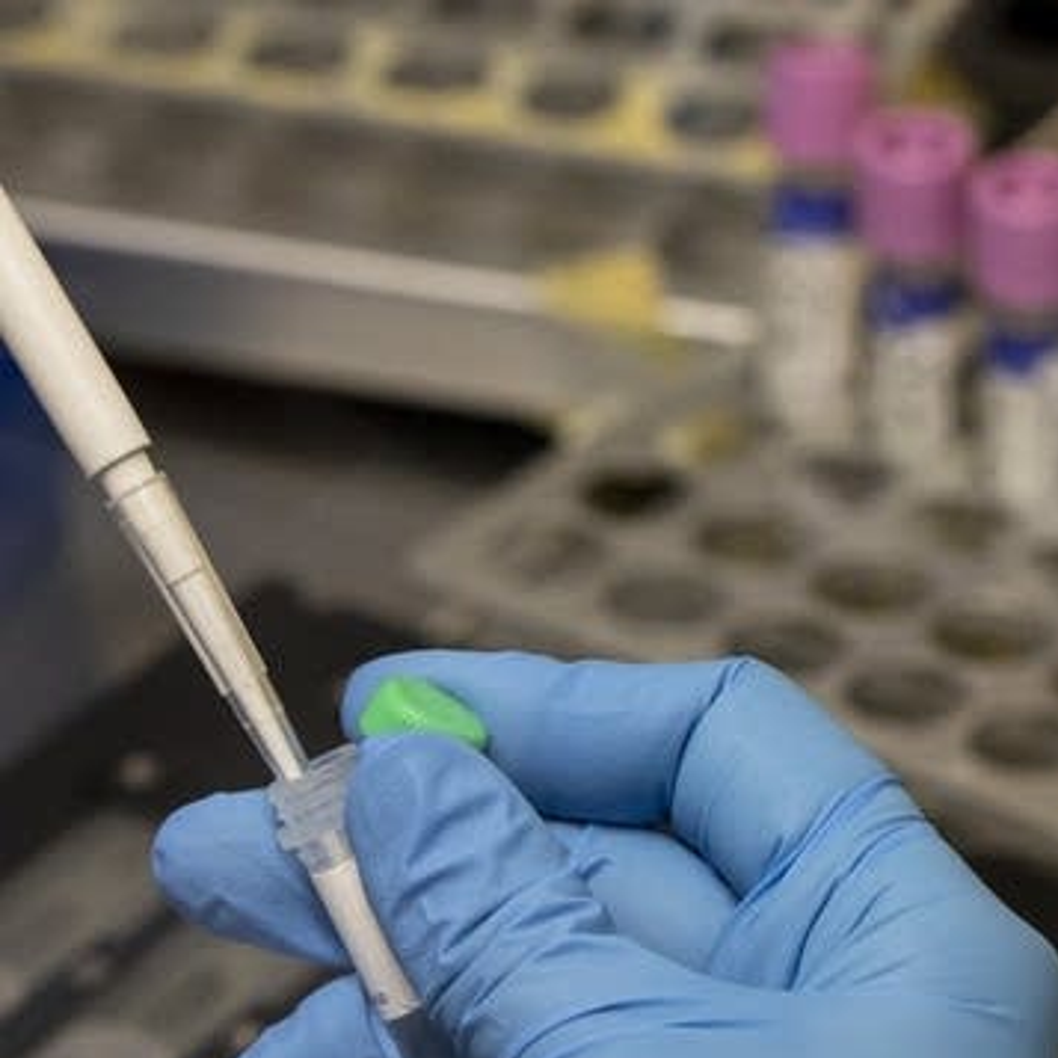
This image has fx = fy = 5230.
Checking: how far is the green vial cap at [422, 712] from my camera right now? Use inches. Round it.
Answer:
Approx. 22 inches
How far away does the sample tube at [813, 235] sit from the point where this was shot? Use inches. Round it.
Answer:
Approx. 29 inches
